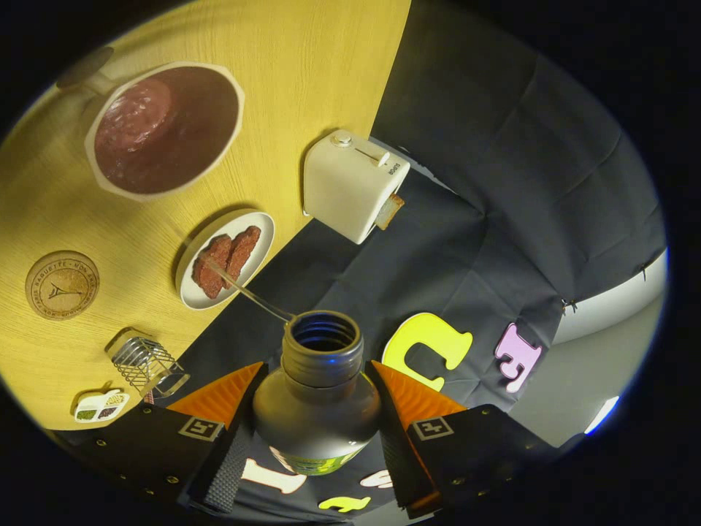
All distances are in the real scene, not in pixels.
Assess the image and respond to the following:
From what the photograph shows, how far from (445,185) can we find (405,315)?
0.691 metres

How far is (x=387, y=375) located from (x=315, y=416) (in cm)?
5.4

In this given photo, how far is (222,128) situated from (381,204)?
0.328m

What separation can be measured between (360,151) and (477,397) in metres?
1.022

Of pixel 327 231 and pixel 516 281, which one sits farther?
pixel 516 281

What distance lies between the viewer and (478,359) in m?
0.756

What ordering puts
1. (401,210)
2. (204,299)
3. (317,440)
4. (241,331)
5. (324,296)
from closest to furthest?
(317,440)
(204,299)
(241,331)
(324,296)
(401,210)

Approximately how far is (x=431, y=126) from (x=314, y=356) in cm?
93.3

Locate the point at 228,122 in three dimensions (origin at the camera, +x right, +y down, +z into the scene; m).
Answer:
(-0.063, -0.090, 0.096)

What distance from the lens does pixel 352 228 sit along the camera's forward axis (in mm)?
494

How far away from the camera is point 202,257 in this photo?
288mm

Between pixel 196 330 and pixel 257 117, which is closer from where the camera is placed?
pixel 257 117

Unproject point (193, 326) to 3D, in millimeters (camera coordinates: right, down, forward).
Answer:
(-321, 150, 399)

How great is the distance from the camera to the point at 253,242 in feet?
1.279

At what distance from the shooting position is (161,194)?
0.082 meters

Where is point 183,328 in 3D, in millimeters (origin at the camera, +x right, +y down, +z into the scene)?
(-320, 145, 366)

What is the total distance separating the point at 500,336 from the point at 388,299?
56.9cm

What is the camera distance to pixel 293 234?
24.40 inches

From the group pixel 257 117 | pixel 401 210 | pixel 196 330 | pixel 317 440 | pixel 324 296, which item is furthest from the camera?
pixel 401 210

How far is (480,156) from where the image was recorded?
0.696 m

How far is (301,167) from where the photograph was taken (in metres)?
0.436

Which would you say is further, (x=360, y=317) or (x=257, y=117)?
(x=360, y=317)

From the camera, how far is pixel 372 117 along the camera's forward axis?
56.2 centimetres
